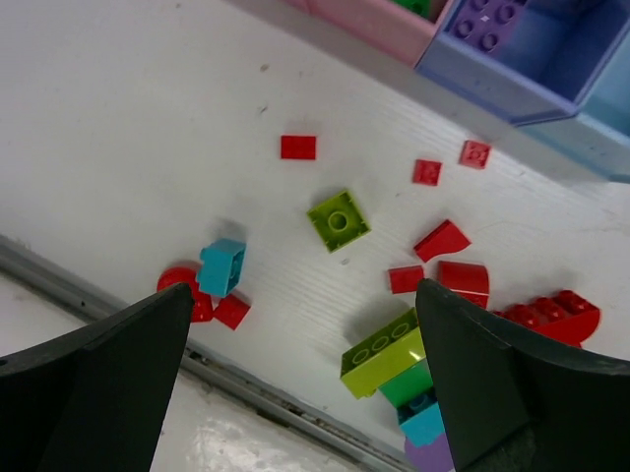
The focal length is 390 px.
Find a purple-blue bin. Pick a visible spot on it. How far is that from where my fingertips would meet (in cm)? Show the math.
Where the fingertips would meet: pixel (303, 289), depth ≈ 14.9 cm
Purple-blue bin: pixel (515, 88), depth ≈ 18.5 cm
Forward = object depth - fingertip depth = 18.5 - 14.9 = 3.6 cm
Right of the fingertips ≈ 10.1 cm
Down from the fingertips ≈ -9.1 cm
Distance = √(forward² + right² + down²) = √(3.6² + 10.1² + (-9.1)²) = 14.1 cm
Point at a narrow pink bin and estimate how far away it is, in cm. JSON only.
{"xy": [392, 29], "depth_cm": 19.7}
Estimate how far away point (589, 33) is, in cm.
20.3
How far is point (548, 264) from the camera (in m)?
0.27
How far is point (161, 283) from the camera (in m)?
0.29
